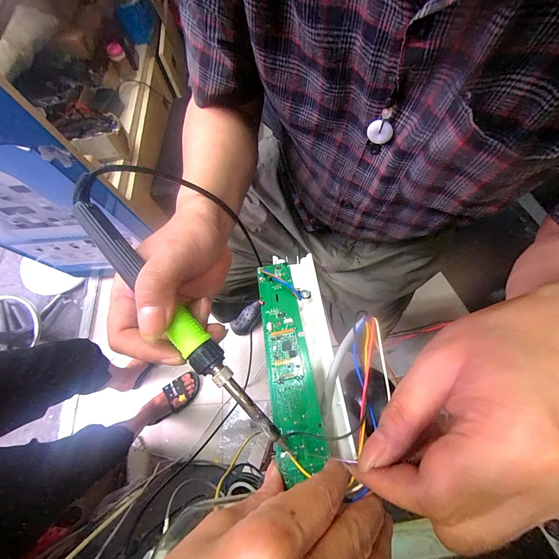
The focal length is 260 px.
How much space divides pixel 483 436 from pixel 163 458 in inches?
47.77

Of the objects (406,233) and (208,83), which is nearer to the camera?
(208,83)

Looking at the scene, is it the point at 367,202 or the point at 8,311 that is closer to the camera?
the point at 367,202

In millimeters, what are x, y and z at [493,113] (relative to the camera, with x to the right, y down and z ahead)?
(162, -126, 196)

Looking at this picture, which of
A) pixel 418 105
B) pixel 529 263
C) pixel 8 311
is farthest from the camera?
pixel 8 311

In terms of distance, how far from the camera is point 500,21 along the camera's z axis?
15.1 centimetres

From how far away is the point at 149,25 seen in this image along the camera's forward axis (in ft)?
2.93

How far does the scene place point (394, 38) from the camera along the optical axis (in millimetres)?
193

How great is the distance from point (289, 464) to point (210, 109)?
1.237 ft

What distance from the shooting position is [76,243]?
88.6cm

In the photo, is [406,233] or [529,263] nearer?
[529,263]

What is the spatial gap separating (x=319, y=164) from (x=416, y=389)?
0.31 m

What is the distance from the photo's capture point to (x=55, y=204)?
2.160 feet

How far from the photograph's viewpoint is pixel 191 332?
16.8 centimetres

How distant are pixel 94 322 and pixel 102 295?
143 mm

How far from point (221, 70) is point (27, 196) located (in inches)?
26.31

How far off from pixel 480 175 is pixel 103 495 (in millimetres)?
1270

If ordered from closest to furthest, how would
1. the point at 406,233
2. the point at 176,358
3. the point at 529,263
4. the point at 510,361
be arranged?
the point at 510,361
the point at 176,358
the point at 529,263
the point at 406,233

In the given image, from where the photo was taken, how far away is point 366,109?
25.6 centimetres

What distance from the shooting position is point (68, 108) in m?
0.67

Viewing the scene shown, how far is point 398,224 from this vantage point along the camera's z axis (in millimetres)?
361

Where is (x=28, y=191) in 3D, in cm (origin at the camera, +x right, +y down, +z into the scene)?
(-61.6, -21.6, 63.4)

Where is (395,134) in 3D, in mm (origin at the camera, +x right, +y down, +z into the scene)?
(114, -141, 252)
